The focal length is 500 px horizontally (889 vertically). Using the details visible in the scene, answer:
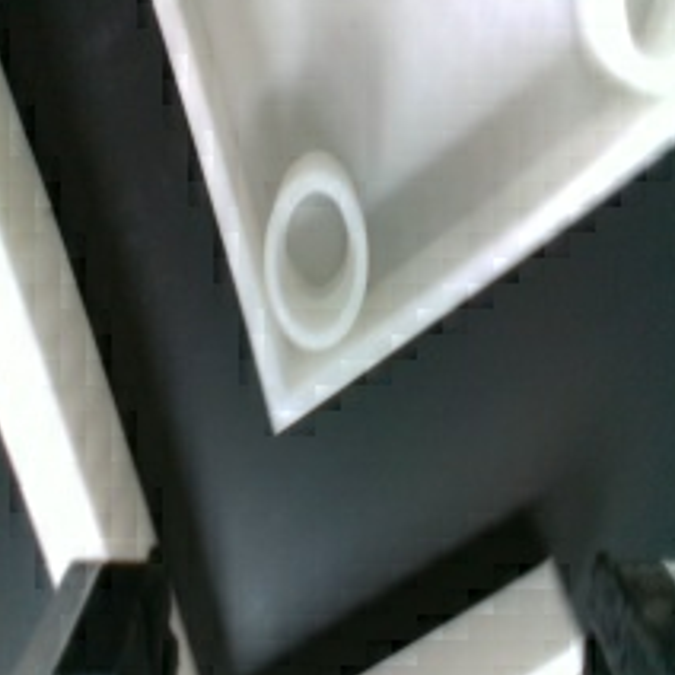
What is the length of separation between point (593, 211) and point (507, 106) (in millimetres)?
42

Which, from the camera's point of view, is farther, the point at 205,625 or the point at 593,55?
the point at 205,625

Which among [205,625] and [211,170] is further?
[205,625]

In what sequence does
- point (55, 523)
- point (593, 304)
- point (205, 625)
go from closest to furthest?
point (55, 523) → point (593, 304) → point (205, 625)

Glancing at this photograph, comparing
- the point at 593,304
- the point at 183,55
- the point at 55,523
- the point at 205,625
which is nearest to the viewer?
the point at 183,55

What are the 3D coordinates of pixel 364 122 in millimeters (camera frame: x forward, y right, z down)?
(180, 10, -43)

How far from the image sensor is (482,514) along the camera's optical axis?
0.688ft

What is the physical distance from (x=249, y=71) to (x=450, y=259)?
0.08m

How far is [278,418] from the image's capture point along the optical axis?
0.550ft

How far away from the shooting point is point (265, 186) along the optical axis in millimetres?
183

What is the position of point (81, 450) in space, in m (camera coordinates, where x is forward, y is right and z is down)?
(0.172, -0.086, 0.021)

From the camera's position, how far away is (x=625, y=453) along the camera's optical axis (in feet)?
0.68

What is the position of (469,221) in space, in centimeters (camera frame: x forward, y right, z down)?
(18.3, 4.8, -2.4)

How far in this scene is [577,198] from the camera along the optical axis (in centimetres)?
15.5

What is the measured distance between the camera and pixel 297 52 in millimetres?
175

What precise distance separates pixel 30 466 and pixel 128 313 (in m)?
0.04

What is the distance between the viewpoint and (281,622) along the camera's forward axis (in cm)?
21.7

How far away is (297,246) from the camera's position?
18.7 cm

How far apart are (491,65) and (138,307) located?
0.455 feet

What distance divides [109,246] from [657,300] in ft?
0.69

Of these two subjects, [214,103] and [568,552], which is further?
[568,552]

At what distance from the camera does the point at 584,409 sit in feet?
0.67

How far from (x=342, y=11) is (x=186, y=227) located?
0.234ft
